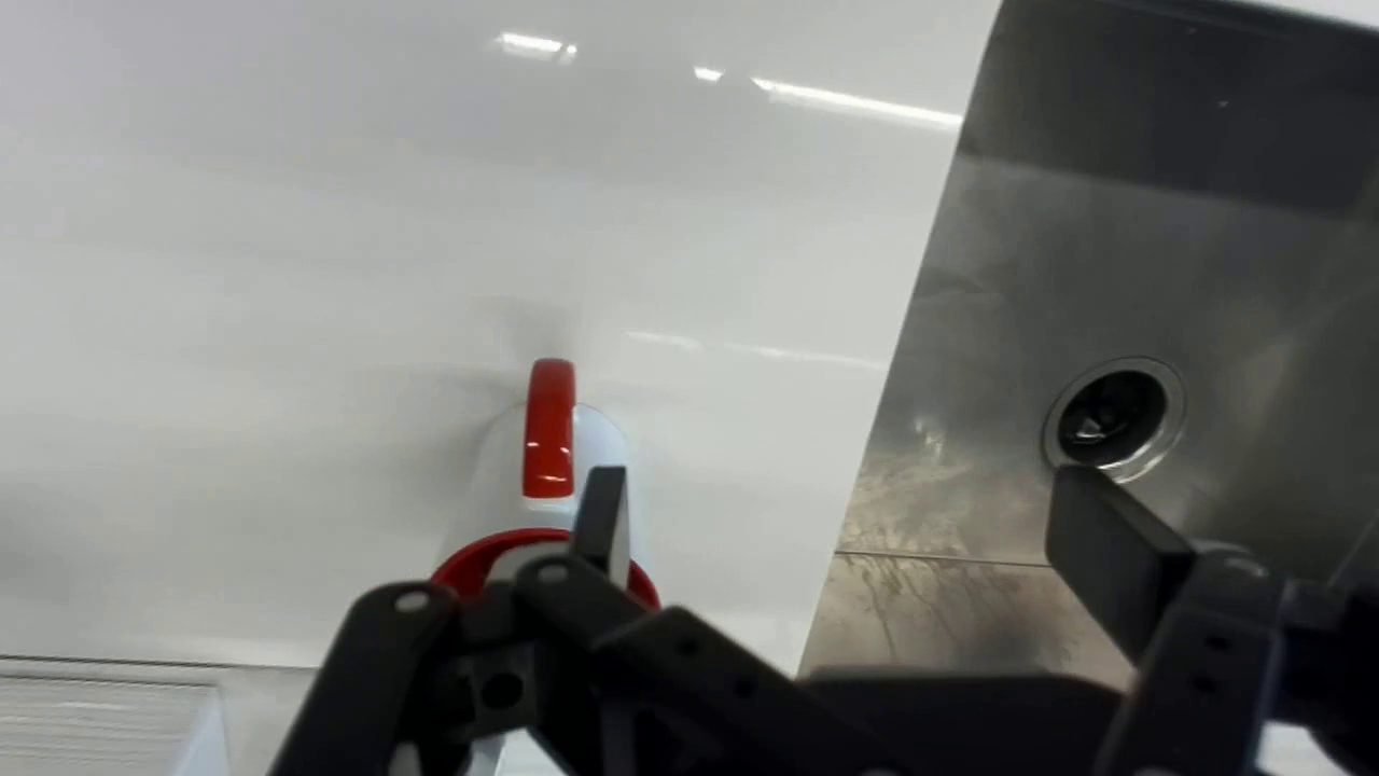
### If a person carried the round dark drain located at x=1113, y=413 to the red handle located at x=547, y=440, would they be moving it farther from the camera or closer to the camera?
closer

### The round dark drain doesn't move. Which way, right or left, does the red handle need to travel in the image to reach it?
right

### Does the round dark drain come in wider than 0.1 m? (yes/no)
no

